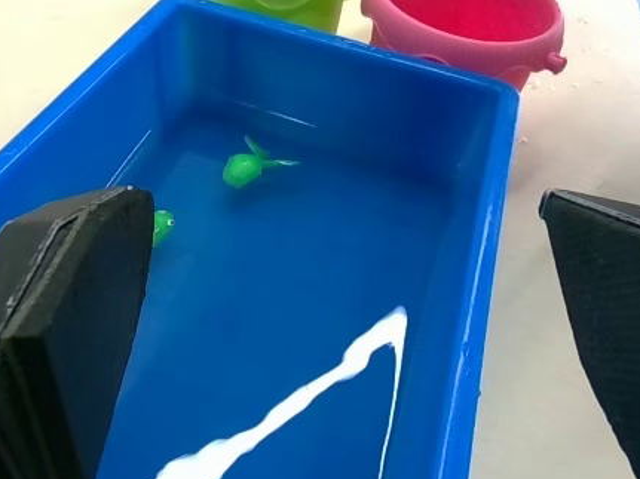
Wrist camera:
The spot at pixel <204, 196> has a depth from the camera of 29.1 centimetres.
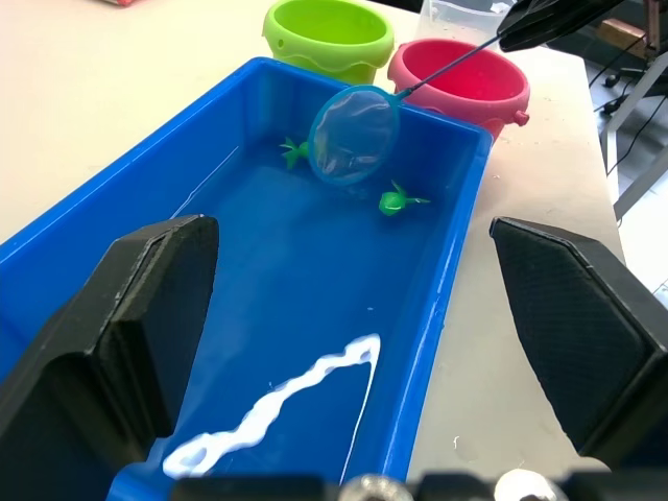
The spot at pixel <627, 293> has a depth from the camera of 6.1 centimetres.
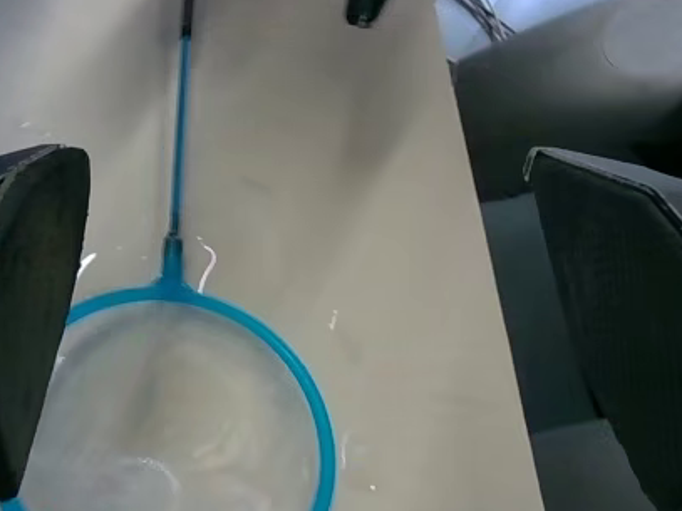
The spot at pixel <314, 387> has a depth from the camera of 16.5 centimetres.
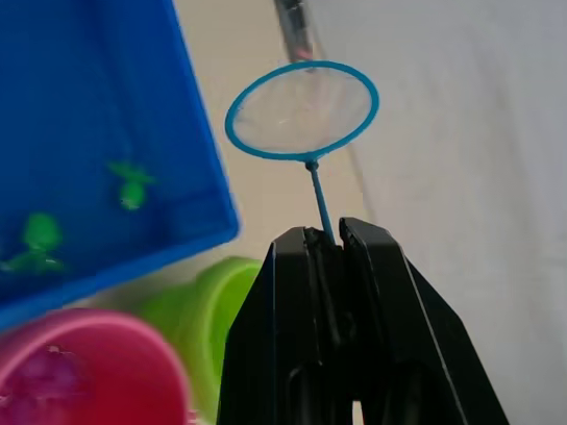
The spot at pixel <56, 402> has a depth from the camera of 22.6 centimetres.
